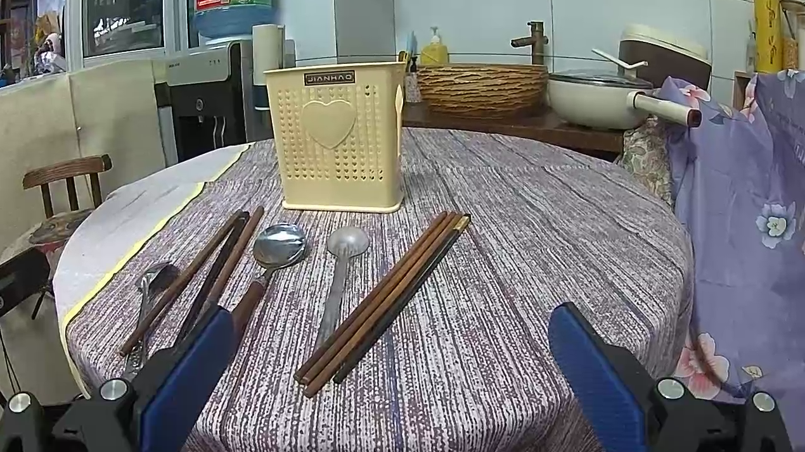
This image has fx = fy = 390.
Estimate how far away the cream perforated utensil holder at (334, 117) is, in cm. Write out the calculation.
Real span ≈ 13.4 cm
Edge pixels: (274, 137), (400, 137)
Apparent span = 400 - 274 = 126 px
Depth = focal length · real span / apparent span = 390 · 13.4 / 126 = 41.5 cm
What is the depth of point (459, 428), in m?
0.15
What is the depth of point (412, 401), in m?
0.17
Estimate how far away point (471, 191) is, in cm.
46.1
